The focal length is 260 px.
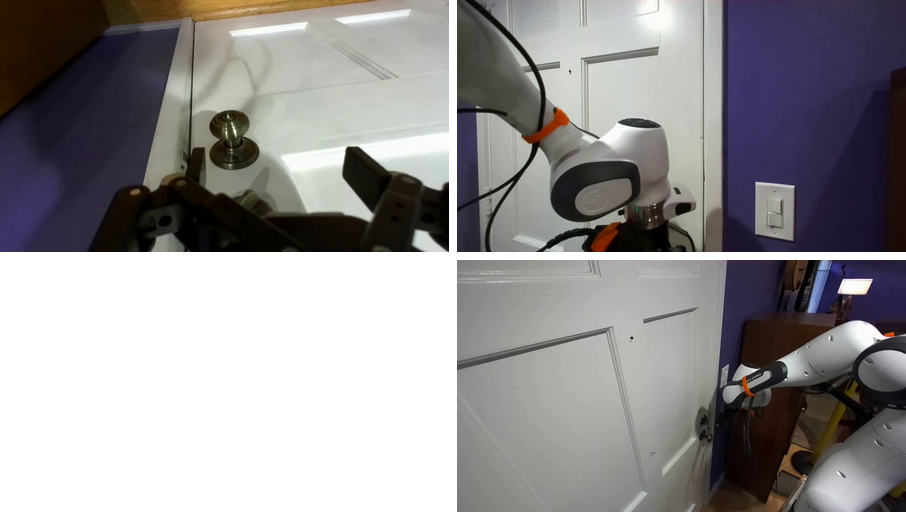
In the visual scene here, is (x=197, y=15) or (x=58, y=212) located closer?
(x=58, y=212)

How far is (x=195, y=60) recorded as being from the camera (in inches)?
27.35

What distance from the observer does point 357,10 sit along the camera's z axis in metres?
1.02

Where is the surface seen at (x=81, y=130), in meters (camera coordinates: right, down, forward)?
(-0.253, 0.005, 0.449)

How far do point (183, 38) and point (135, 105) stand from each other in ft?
1.32

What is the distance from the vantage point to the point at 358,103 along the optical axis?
43.2cm

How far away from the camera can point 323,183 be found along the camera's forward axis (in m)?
0.32

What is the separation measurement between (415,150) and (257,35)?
686 mm

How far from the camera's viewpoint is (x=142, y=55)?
775mm

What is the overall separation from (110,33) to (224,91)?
0.75 metres

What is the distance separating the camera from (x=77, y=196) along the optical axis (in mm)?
323

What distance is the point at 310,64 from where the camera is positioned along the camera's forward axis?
25.49 inches

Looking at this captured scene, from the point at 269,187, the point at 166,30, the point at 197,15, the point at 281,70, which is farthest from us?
the point at 197,15

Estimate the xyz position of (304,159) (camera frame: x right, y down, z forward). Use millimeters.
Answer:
(105, 43, 348)

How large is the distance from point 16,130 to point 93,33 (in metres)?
0.58

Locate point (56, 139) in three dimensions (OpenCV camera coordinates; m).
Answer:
(-0.285, 0.019, 0.433)

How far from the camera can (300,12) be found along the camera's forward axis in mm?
1078

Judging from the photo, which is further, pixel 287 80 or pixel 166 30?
pixel 166 30

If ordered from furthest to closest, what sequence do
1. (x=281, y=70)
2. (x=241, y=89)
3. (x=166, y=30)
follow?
(x=166, y=30) → (x=281, y=70) → (x=241, y=89)

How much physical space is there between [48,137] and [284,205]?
0.41m

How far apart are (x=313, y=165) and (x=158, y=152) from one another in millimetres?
211

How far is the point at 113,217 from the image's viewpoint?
3.66 inches

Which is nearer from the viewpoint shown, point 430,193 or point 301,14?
point 430,193
